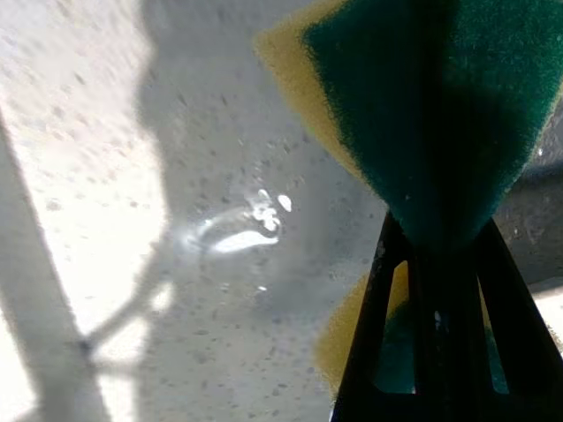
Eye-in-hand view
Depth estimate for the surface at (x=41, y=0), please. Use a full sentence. Looking through the camera, the surface at (x=41, y=0) is about 25.5 cm away.
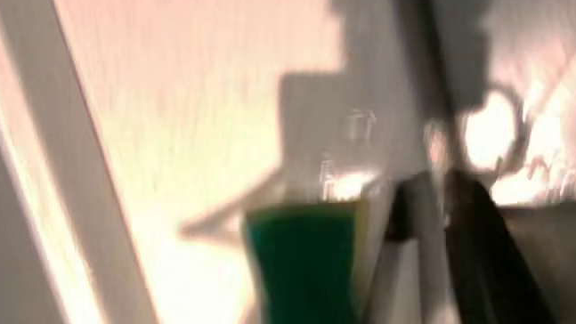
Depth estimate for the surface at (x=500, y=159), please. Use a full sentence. Looking through the camera, the surface at (x=500, y=159) is about 28.1 cm away.
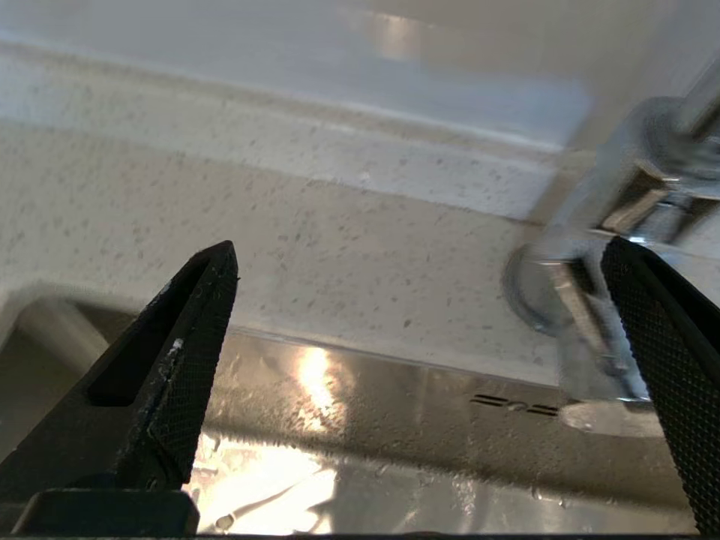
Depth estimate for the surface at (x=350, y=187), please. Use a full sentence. Looking through the camera, the surface at (x=350, y=187) is about 30.2 cm away.
